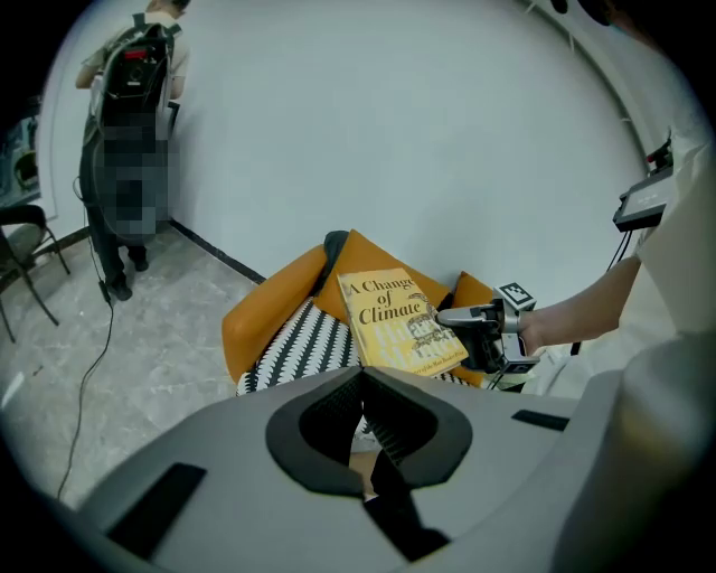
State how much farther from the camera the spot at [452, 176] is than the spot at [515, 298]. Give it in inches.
Depth-wise, the spot at [452, 176] exceeds the spot at [515, 298] by 11.2 in.

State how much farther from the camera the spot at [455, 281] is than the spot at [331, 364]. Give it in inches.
Depth-wise, the spot at [455, 281] exceeds the spot at [331, 364] by 7.7 in.

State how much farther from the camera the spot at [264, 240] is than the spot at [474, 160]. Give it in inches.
Depth-wise, the spot at [264, 240] exceeds the spot at [474, 160] by 11.4 in.

